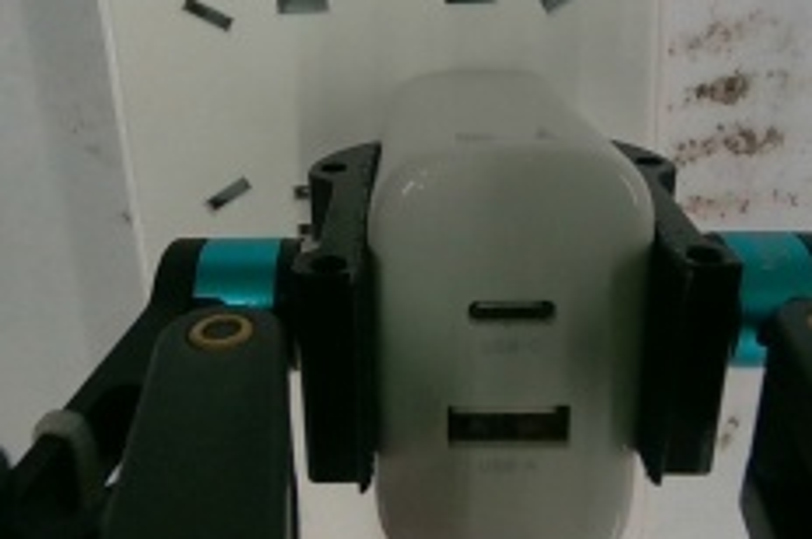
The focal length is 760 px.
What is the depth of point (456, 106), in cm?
8.7
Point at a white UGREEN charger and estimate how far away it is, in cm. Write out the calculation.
Pixel: (512, 208)
Edges: (379, 318), (638, 318)
Apparent size = 638 - 379 = 259 px
Physical size ≈ 2.8 cm
Depth = focal length × physical size / apparent size = 760 × 2.8 / 259 = 8.2 cm
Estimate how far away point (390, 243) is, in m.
0.08
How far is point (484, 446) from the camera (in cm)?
8.4
